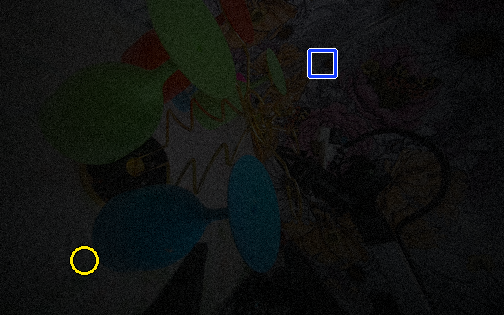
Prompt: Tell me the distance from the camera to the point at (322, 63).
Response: Approximately 80.6 cm.

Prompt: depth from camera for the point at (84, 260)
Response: The point at (84, 260) sits about 26.7 cm away.

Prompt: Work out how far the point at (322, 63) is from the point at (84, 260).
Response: They're about 95.8 cm apart.

